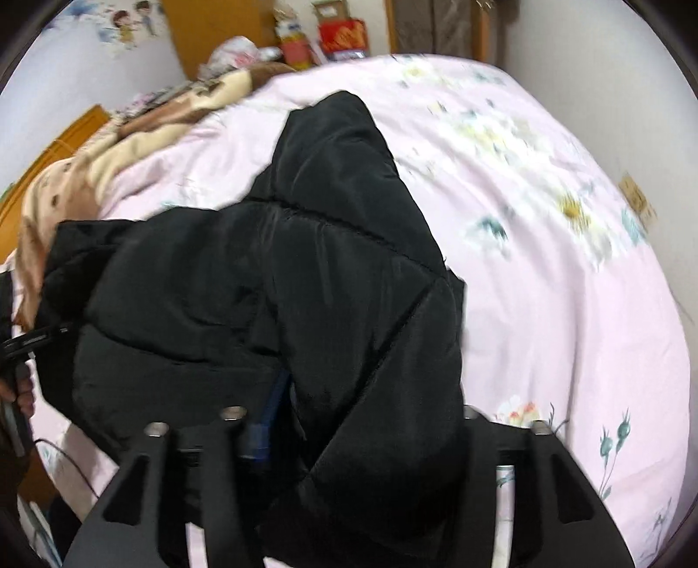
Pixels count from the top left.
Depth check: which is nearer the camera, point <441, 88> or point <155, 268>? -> point <155, 268>
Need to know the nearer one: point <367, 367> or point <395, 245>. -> point <367, 367>
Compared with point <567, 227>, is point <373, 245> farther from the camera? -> nope
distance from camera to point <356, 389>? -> approx. 10cm
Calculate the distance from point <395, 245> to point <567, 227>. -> approx. 23cm
